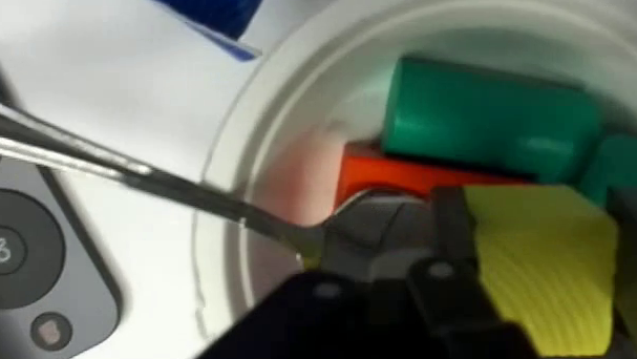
The yellow block located at x=547, y=279 is less than 0.08 m from camera, true?
Answer: No
What's the camera's distance to pixel x=45, y=255?
Answer: Approx. 0.257 m
At what distance from the camera does pixel x=622, y=194 appear?
Answer: Approx. 0.153 m
Where along the depth axis is pixel x=552, y=279, counting from the camera?
Answer: Approx. 0.152 m
